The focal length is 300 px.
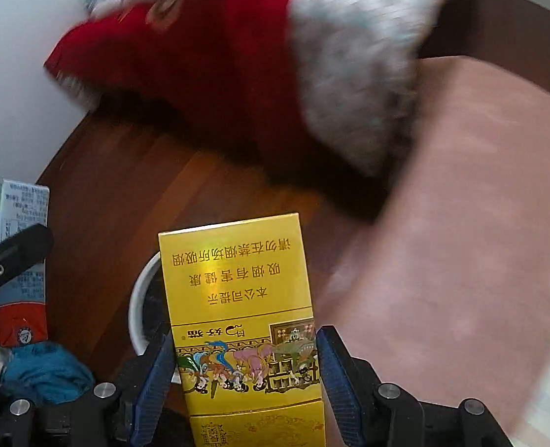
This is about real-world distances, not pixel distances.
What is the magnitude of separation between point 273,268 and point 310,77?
516 millimetres

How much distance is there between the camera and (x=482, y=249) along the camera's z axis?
0.740 ft

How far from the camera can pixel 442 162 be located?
0.274 m

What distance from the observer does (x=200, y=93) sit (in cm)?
74.9

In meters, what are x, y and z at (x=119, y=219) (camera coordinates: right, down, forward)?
(-0.560, -0.024, 1.005)

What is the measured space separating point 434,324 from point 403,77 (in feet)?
1.269

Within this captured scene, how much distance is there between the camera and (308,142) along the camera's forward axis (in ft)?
2.317

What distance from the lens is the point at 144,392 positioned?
0.226 ft

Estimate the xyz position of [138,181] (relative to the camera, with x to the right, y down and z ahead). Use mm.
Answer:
(-509, -169, 1066)

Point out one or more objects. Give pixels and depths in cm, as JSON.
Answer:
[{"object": "yellow cigarette box", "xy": [241, 337], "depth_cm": 10.5}, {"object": "wooden floor", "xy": [111, 224], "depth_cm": 100.8}]

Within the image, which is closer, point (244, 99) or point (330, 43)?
point (330, 43)

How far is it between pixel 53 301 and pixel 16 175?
80.0cm

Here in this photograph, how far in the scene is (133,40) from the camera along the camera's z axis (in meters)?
0.703

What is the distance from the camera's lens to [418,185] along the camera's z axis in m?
0.272

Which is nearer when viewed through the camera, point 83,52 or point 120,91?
point 83,52

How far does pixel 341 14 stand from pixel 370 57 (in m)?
0.086

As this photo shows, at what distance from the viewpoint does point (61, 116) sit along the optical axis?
1281mm

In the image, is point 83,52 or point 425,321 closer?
point 425,321
